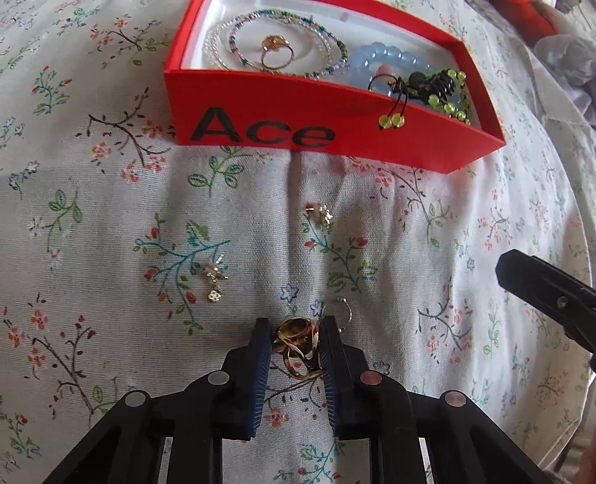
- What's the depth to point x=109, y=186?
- About 107 millimeters
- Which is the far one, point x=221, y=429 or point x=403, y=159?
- Point x=403, y=159
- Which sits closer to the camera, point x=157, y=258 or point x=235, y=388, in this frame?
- Point x=235, y=388
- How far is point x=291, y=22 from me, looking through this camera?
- About 115 millimeters
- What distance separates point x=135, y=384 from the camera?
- About 97 millimeters
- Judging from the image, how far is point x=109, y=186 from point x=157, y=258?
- About 45 millimeters
